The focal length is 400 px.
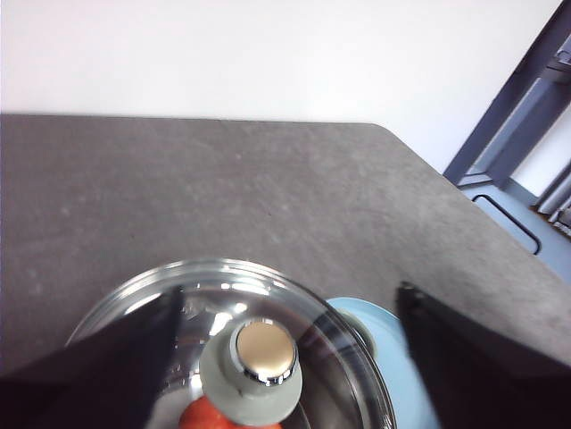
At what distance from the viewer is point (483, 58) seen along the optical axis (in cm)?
118.7

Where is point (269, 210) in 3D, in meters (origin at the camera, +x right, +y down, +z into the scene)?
(-0.037, -0.007, 0.668)

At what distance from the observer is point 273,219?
653 mm

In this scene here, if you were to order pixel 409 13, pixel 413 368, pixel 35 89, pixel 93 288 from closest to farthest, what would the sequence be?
pixel 93 288 → pixel 413 368 → pixel 35 89 → pixel 409 13

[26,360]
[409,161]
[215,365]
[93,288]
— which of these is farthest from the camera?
[409,161]

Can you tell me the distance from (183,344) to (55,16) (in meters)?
0.50

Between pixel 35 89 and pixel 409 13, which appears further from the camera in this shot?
pixel 409 13

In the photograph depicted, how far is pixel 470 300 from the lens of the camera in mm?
681

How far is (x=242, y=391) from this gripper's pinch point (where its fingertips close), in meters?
0.14

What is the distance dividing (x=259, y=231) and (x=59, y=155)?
308 millimetres

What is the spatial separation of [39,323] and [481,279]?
2.242 ft

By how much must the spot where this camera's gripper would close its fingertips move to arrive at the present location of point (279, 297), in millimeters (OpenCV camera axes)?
(-11, 49, 240)

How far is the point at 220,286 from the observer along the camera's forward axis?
1.220ft

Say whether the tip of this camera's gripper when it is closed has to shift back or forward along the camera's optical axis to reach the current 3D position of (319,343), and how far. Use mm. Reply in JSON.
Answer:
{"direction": "forward", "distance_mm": 223}

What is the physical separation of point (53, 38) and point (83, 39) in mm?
41

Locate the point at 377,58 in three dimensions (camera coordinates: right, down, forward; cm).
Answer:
(20.4, -37.3, 97.1)

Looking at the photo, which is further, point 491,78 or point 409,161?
point 491,78

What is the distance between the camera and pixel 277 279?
1.241 feet

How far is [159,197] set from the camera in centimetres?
59.7

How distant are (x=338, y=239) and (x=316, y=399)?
1.153ft

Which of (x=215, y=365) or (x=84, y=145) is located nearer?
(x=215, y=365)

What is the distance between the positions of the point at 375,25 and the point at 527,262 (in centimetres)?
60.1

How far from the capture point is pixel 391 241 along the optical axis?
726 mm

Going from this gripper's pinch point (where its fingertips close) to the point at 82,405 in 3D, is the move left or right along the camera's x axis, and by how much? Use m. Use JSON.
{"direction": "left", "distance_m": 0.040}

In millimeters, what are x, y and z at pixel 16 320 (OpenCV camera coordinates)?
(-269, 103, 396)

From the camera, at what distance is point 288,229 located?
65.0 centimetres

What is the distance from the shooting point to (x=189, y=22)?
675 mm
